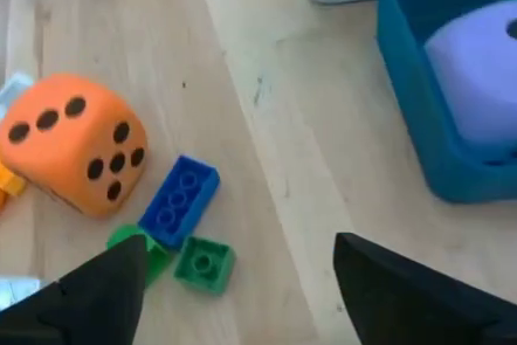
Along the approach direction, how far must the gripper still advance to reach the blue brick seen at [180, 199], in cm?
About 15.8cm, forward only.
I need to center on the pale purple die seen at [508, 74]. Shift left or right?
right
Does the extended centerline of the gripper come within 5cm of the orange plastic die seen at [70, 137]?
no
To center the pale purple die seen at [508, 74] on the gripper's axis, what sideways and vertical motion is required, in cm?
You'd move 14.5cm to the right and 4.1cm up.
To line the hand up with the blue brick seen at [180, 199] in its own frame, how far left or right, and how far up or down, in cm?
You'd move 2.7cm to the left and 5.2cm down.
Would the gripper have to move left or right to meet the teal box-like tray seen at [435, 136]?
The teal box-like tray seen at [435, 136]? right.
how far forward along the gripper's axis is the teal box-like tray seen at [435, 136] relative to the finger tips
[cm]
Approximately 12.0cm.
